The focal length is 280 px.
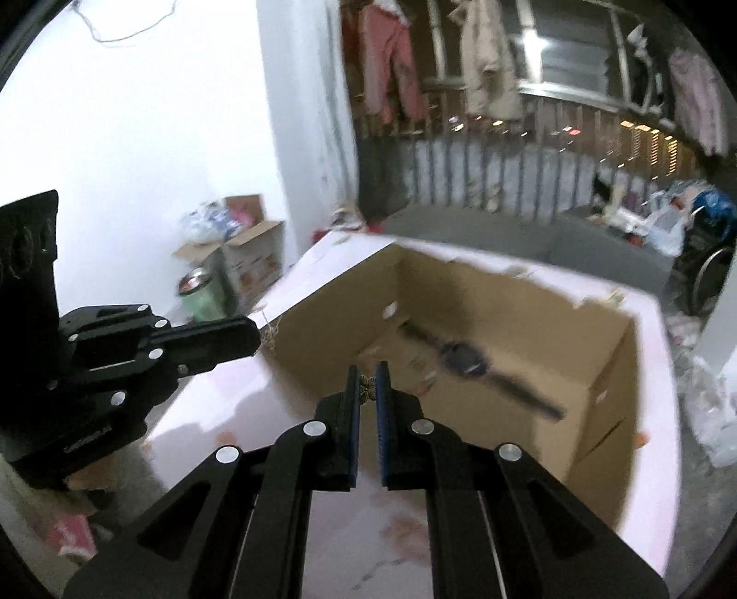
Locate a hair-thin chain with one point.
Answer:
(268, 336)

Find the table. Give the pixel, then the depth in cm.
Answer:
(217, 415), 29.1 cm

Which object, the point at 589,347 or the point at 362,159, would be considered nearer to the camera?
the point at 589,347

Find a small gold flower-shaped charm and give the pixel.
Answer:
(367, 387)

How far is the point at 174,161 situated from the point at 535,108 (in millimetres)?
2321

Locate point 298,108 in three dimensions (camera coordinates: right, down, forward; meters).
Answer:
(-0.306, -0.903, 1.055)

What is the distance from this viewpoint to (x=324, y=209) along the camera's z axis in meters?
1.43

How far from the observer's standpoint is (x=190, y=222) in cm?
114.3

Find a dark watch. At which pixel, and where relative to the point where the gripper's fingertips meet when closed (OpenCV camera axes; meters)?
[465, 358], offset (0.115, 0.025, 0.176)

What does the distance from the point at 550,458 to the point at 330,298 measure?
277 mm

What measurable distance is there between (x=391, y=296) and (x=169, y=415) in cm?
34.8

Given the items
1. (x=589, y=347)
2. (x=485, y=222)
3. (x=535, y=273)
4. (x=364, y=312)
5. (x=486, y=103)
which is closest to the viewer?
(x=589, y=347)

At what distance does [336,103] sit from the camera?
1113mm

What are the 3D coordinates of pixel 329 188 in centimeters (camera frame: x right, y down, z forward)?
(-18.0, -59.7, 136.9)

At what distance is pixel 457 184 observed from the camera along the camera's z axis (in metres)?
2.08

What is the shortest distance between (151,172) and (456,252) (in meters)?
1.47

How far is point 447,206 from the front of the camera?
2224mm

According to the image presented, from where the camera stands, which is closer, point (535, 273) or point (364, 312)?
point (364, 312)

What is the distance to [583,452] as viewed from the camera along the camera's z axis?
0.560 feet

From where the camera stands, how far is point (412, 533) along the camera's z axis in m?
0.17

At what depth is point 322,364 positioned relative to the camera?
0.31 m
